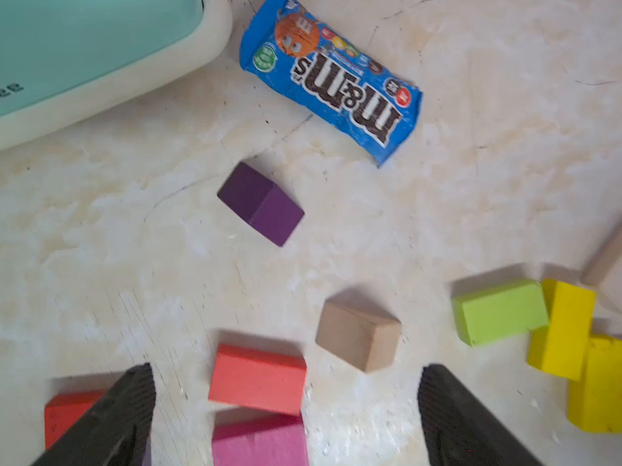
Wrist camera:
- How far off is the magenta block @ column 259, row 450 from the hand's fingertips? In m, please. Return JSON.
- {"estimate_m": 0.164}
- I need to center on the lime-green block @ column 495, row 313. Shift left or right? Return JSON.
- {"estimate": "right"}
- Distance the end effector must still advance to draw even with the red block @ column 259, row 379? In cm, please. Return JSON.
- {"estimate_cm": 8.6}
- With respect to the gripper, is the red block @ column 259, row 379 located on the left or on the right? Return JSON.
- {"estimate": "left"}
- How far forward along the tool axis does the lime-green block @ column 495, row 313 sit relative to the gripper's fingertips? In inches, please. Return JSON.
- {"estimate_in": 4.6}
